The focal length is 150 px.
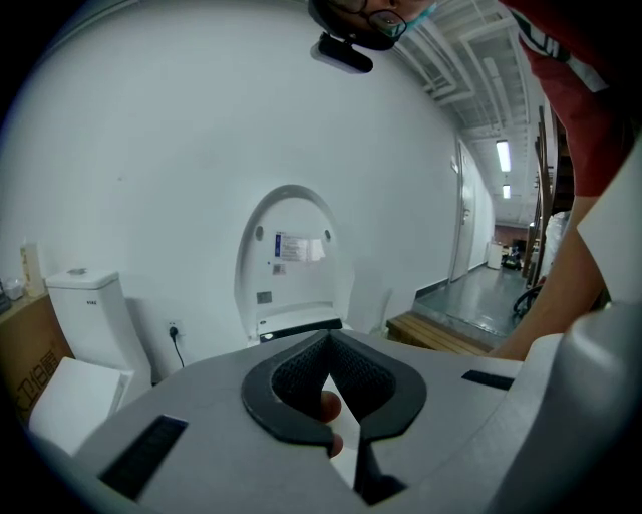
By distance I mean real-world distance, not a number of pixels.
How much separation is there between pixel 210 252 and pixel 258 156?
0.406m

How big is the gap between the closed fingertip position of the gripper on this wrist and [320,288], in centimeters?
49.2

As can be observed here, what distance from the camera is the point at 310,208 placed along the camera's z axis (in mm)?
593

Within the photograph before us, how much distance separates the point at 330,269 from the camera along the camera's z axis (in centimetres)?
61.5

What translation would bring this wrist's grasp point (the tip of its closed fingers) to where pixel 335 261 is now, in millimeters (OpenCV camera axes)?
(47, -27, 514)

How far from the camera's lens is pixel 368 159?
2.489 ft

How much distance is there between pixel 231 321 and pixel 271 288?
0.236 metres

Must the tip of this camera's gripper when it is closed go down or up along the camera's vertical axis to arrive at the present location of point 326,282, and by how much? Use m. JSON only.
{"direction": "down", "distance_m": 0.057}

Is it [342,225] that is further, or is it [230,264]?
[342,225]

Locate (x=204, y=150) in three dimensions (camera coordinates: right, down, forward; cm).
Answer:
(-42.5, -37.9, 39.9)

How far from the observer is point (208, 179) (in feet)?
1.399

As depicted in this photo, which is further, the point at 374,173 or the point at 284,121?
the point at 374,173

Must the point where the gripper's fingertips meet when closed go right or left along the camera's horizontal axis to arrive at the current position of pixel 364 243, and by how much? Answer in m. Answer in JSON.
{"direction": "right", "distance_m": 0.222}

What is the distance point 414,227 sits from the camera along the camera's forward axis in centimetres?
103.8

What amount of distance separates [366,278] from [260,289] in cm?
58.4

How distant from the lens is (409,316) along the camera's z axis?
1074 mm

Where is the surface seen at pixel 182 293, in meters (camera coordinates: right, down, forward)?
(-0.501, 0.138, 0.421)

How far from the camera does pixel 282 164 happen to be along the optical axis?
0.557 meters

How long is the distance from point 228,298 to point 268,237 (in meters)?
0.281

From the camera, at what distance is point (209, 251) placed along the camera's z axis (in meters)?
0.461

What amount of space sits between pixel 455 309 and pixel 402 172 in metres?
1.249

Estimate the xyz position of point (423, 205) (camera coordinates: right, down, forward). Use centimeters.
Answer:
(84.2, -41.5, 108.9)

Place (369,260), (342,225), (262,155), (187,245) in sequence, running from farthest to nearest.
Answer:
(369,260) > (342,225) > (262,155) > (187,245)

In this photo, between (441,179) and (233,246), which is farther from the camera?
(441,179)

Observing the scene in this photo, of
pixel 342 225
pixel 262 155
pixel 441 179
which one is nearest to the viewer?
pixel 262 155

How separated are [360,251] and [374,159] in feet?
1.822

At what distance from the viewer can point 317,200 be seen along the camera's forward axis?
0.616 m
